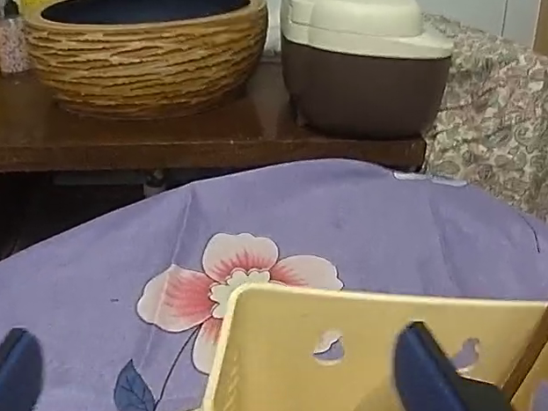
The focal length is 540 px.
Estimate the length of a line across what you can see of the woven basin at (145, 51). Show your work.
Actual size ≈ 33.1 cm
Edges: (29, 53), (259, 53)
Apparent size = 259 - 29 = 230 px
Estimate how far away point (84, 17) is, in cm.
89.8
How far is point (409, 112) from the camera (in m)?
0.67
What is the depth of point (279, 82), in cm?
88.9
